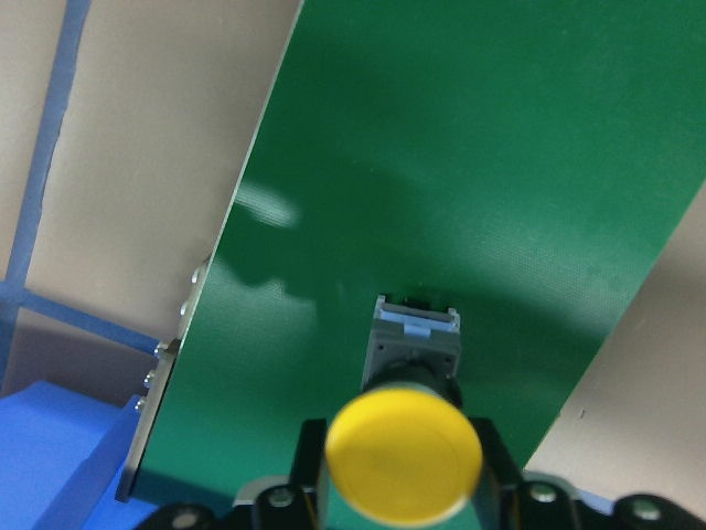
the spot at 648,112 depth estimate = 171 mm
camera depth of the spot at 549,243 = 186 mm
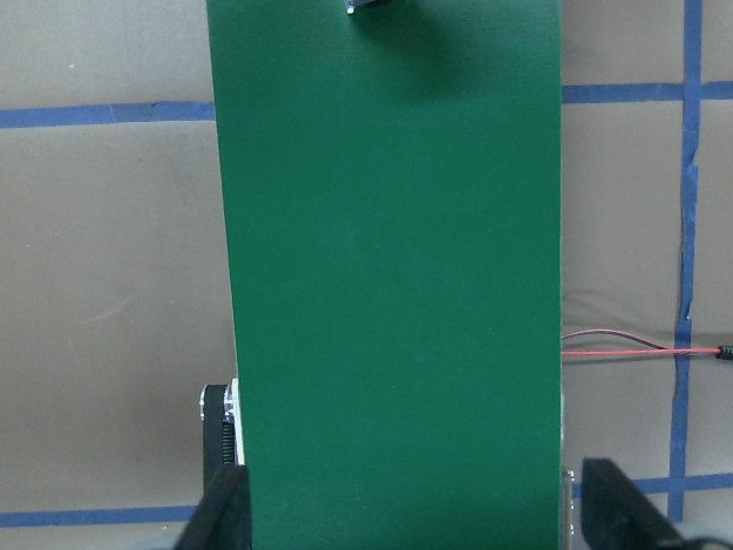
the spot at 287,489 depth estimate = 256 mm
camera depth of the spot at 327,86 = 232 mm
